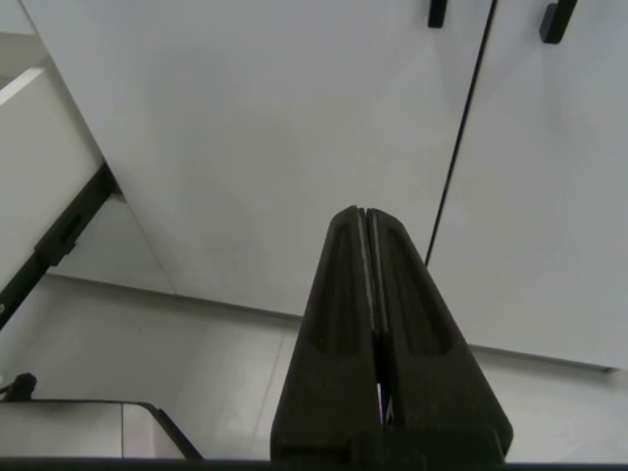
1. Which one's nearer, pixel 465,284 or pixel 100,336?
Pixel 465,284.
2. Could you check if pixel 391,203 is closer to the camera than 40 centimeters? Return a boolean.
False
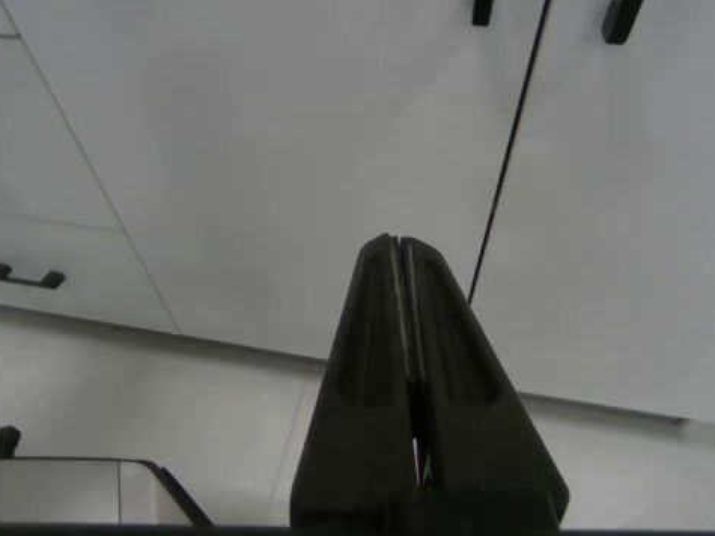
3. Which one's nearer, pixel 77,172 or pixel 57,375?
Pixel 77,172.
4. Could you check if pixel 632,50 is closer to the camera than 80 centimeters? Return a boolean.
True
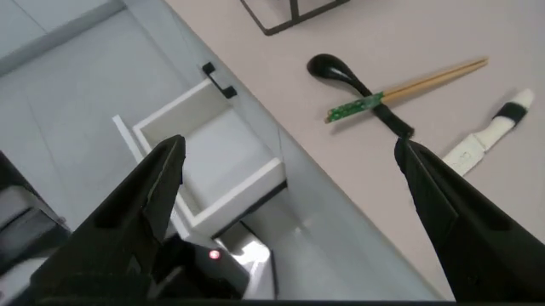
5. Which one's nearer, pixel 410,232 or pixel 14,59?
Pixel 410,232.
6. Could you check if pixel 136,111 is closer to the camera than 240 centimeters? Return a boolean.
True
